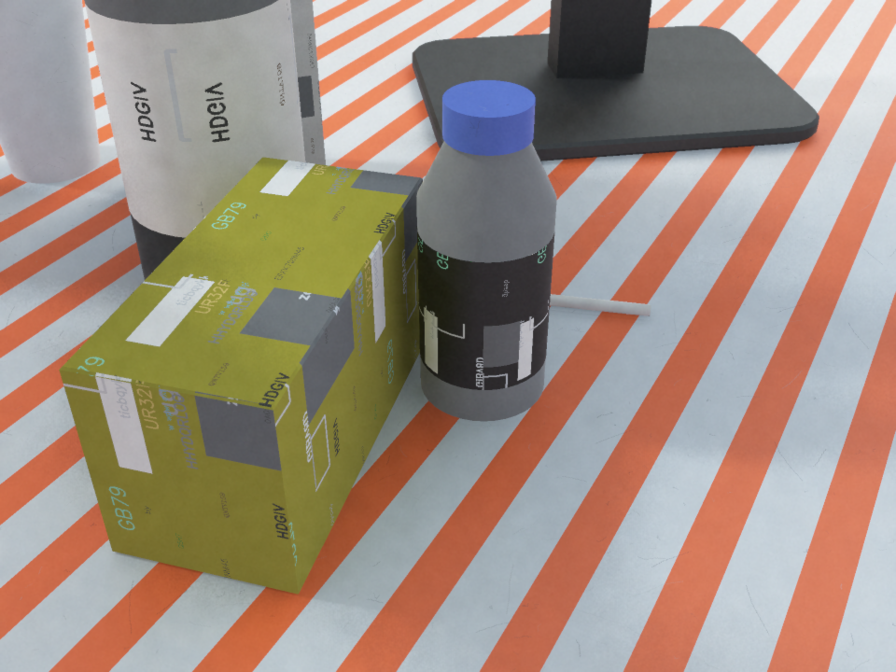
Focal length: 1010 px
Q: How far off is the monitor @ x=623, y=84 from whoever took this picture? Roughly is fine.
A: Around 61 centimetres.
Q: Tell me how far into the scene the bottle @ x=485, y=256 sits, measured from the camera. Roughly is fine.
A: Approximately 33 centimetres.
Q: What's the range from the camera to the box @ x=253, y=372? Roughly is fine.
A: 28 centimetres, roughly.
